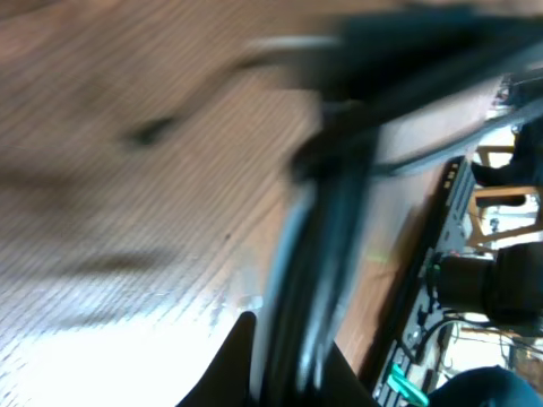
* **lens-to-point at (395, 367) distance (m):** 0.39
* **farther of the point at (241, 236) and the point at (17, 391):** point at (241, 236)
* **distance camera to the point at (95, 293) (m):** 0.21
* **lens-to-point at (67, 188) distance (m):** 0.20
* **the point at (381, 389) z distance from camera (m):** 0.38
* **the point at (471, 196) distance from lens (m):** 0.55
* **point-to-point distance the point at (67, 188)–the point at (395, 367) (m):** 0.36
